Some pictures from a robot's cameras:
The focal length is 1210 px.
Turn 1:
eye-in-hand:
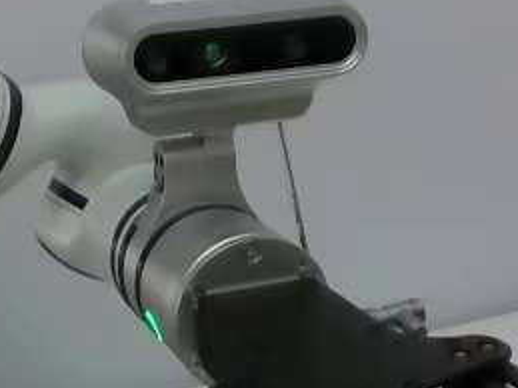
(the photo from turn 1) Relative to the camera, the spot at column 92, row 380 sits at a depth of 87 cm.
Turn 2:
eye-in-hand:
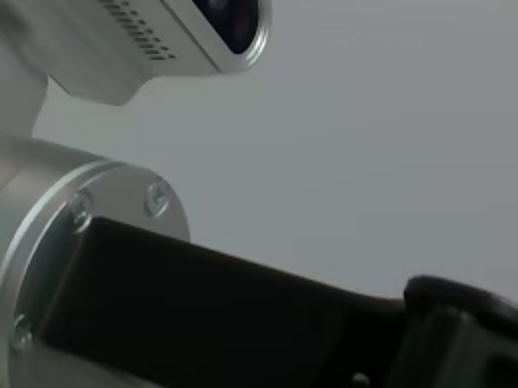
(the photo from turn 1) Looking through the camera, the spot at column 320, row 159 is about 84 cm away.
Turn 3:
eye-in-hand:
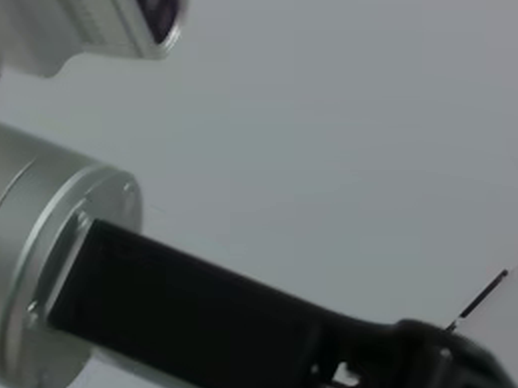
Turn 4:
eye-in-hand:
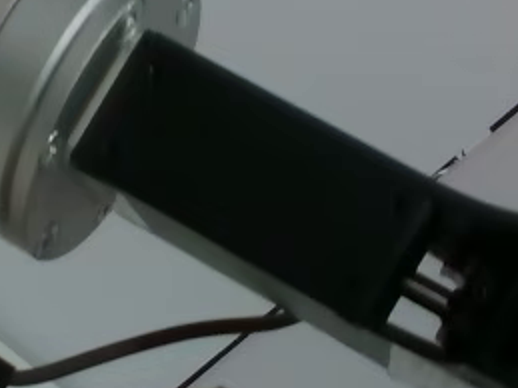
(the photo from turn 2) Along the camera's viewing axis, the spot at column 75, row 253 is 19 cm out.
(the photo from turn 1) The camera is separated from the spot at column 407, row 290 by 87 cm.
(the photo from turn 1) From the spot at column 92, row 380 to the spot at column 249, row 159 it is 20 cm.
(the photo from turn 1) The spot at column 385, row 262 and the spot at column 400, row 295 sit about 3 cm from each other.
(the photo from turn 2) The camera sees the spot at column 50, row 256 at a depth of 19 cm.
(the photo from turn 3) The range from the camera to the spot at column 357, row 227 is 70 cm.
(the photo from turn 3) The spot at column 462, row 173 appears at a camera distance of 69 cm.
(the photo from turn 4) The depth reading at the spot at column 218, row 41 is 64 cm.
